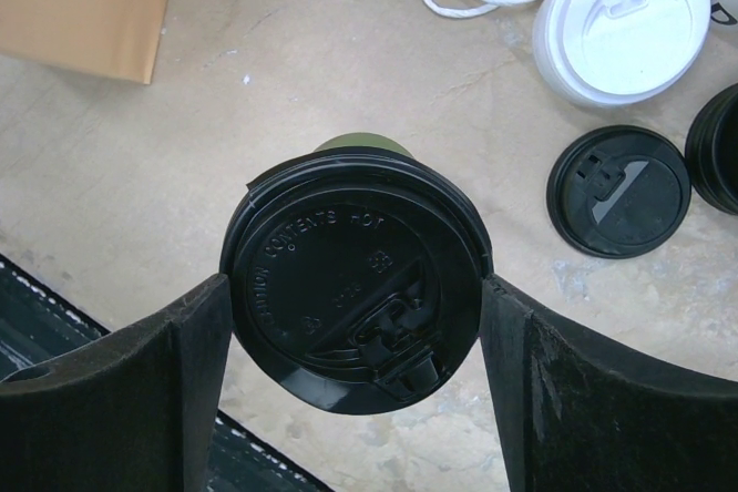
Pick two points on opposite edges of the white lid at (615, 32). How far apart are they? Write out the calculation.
True size ≈ 8.6 cm
Opposite edges: (543, 32), (706, 32)
Size in the image = 706 - 543 = 163 px
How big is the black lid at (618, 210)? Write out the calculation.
True size ≈ 8.5 cm
Opposite edges: (618, 126), (618, 257)
Size in the image = 257 - 126 = 131 px
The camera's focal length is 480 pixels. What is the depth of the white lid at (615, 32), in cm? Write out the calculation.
Distance from the camera = focal length * true size / size in the image = 480 * 8.6 / 163 = 25.3 cm
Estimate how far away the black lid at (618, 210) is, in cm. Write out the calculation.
Distance from the camera = focal length * true size / size in the image = 480 * 8.5 / 131 = 31.1 cm
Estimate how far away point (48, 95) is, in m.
0.36
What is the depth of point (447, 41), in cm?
32.3
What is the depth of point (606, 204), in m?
0.31
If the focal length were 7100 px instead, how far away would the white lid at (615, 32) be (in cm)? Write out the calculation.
Distance from the camera = focal length * true size / size in the image = 7100 * 8.6 / 163 = 374.6 cm
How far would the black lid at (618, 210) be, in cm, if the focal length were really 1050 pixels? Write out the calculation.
Distance from the camera = focal length * true size / size in the image = 1050 * 8.5 / 131 = 68.1 cm
